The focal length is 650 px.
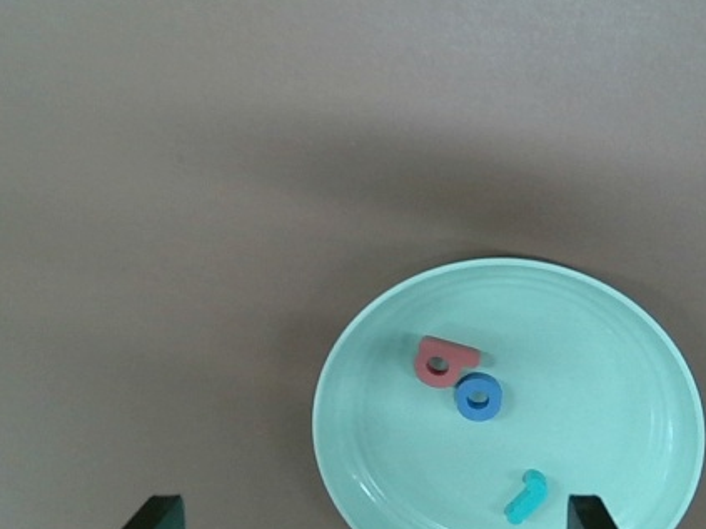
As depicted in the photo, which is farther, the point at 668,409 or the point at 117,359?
the point at 117,359

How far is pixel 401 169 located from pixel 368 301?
7.2 centimetres

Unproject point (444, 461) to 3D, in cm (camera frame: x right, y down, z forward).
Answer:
(5.1, 10.9, 35.5)

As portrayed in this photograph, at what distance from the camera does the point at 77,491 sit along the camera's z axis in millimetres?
424

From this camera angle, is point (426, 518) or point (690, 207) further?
point (426, 518)

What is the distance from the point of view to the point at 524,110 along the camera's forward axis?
0.300 meters

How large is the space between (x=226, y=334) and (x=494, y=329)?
14.9 centimetres

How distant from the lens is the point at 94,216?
36.6cm

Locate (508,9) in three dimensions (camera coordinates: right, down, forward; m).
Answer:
(0.071, -0.117, 0.289)

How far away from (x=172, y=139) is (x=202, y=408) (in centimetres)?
15.4

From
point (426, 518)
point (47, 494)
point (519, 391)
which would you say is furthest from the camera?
point (47, 494)

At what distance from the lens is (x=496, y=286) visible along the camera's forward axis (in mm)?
319

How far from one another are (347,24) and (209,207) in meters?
0.119

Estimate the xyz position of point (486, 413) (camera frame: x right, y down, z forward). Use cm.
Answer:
(7.0, 7.8, 33.4)

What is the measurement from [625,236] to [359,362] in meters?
0.148

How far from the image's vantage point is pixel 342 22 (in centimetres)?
30.8

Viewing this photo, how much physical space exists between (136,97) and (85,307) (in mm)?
125

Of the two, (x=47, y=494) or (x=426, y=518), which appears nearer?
(x=426, y=518)

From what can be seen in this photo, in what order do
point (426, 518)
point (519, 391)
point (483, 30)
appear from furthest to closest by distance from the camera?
point (426, 518), point (519, 391), point (483, 30)

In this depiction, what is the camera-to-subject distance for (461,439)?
349mm

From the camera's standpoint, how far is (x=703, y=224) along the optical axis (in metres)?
0.295

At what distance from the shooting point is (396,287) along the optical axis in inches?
12.15

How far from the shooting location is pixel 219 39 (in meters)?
0.323
